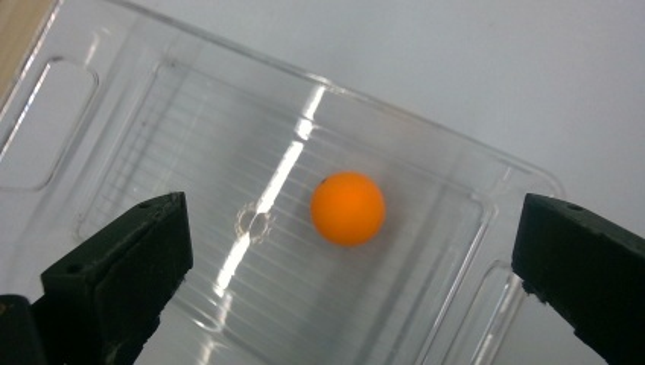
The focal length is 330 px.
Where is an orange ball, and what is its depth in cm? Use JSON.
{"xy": [347, 201], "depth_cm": 16.9}
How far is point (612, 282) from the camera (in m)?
0.065
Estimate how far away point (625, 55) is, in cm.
18.8
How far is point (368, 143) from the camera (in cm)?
21.2
